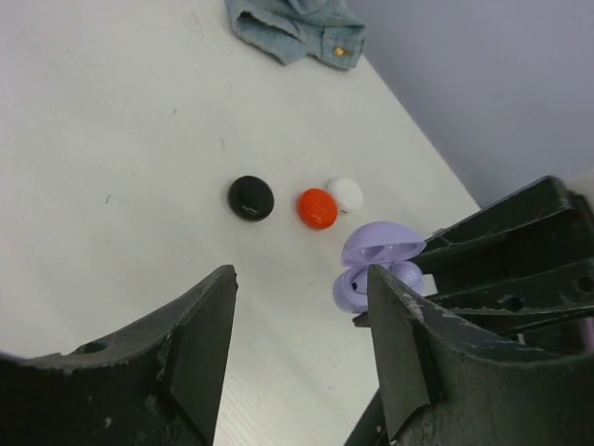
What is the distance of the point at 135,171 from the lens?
0.349 metres

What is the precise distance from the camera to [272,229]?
1.317 feet

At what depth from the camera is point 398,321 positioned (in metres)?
0.097

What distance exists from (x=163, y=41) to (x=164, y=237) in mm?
238

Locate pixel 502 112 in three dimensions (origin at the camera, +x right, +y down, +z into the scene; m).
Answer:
(0.339, -0.182, 0.612)

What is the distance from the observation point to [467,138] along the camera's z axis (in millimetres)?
668

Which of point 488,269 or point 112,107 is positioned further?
point 112,107

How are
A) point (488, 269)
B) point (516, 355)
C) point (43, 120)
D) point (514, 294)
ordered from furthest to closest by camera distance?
point (43, 120) > point (488, 269) > point (514, 294) > point (516, 355)

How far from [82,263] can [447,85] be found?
24.13 inches

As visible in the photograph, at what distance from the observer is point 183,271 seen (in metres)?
0.335

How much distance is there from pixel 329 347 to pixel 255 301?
90mm

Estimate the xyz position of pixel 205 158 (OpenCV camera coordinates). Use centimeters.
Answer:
(-9.5, -6.6, 39.3)

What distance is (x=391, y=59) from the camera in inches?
26.86

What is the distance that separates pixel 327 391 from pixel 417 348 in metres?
0.309

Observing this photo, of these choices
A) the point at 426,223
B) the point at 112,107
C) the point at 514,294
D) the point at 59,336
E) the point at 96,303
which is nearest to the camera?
the point at 514,294

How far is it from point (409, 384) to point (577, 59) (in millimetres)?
630

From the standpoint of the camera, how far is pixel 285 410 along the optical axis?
0.332 meters

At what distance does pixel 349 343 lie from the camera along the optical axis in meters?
0.395

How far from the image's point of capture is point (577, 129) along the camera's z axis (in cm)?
55.9

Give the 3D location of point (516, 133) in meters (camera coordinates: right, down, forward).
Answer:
(0.364, -0.148, 0.614)

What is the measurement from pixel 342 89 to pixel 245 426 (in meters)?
0.465

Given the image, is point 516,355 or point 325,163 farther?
point 325,163

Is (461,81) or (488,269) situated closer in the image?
(488,269)
